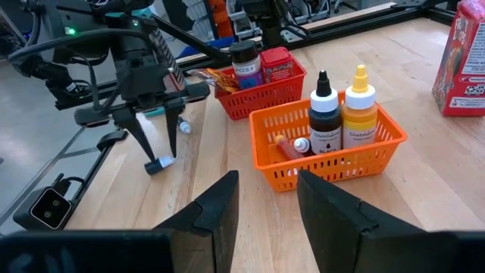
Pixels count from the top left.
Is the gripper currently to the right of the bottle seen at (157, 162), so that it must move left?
Yes
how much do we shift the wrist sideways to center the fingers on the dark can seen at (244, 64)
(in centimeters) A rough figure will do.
Left 1 centimeter
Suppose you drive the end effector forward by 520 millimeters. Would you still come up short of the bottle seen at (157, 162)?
No
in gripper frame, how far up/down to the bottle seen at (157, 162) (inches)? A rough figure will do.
Down 4 inches
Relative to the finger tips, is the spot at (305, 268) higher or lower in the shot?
Lower
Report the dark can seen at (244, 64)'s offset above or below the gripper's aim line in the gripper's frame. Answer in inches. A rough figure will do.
Up 1 inch
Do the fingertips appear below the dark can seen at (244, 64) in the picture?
Yes
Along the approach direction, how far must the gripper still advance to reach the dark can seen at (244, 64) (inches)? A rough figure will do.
12 inches
